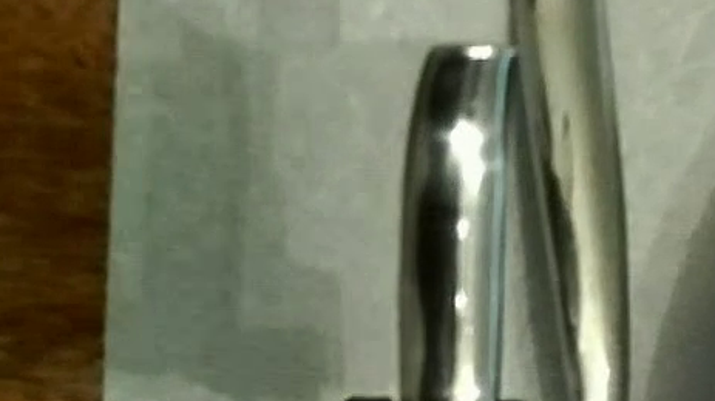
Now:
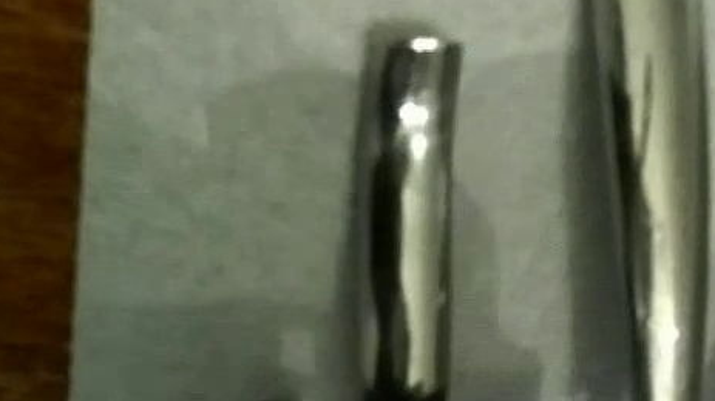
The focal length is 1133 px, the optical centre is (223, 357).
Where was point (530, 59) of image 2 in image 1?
hidden
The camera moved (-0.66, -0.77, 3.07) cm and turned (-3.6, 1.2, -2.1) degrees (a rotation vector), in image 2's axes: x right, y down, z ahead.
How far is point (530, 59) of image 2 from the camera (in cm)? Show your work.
In image 1: hidden, so can't triangulate
Depth by eye ≈ 16.0 cm
